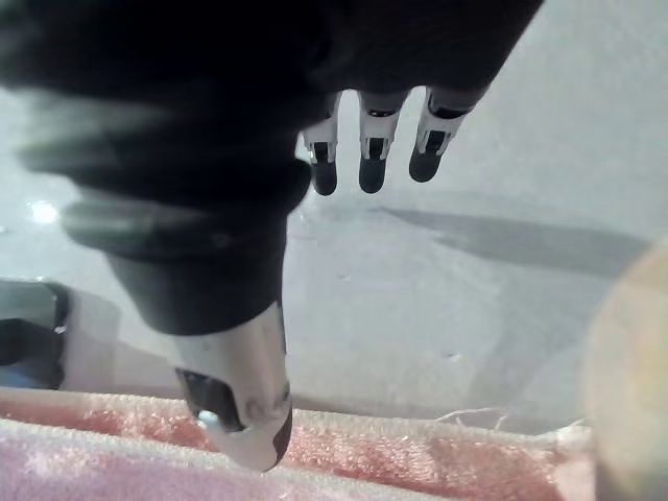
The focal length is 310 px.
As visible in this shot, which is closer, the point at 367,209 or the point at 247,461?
the point at 247,461

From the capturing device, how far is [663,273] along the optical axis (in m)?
0.184

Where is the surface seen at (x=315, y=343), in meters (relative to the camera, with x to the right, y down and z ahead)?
(-0.005, 0.047, 0.181)

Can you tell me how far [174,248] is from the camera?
1.94 inches

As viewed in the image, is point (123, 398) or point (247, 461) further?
point (123, 398)

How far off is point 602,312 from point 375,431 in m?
0.149

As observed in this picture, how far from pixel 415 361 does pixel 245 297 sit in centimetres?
14.7

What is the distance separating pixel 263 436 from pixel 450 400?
5.42 inches

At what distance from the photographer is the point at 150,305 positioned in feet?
0.188

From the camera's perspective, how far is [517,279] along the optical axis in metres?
0.184

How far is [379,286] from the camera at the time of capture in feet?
0.602

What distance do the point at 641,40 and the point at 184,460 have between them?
1.269ft

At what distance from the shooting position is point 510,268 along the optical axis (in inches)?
7.27

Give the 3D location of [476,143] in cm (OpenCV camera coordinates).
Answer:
(9.2, -7.2, 19.2)

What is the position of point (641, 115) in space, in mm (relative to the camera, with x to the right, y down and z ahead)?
(200, -93, 194)

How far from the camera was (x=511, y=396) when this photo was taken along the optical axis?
0.584ft

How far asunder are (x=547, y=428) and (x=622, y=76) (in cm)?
22.3

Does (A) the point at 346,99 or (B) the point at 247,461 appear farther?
(A) the point at 346,99

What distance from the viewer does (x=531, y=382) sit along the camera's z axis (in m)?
0.179

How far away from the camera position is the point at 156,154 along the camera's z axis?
0.042m

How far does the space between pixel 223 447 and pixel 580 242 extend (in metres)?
0.216
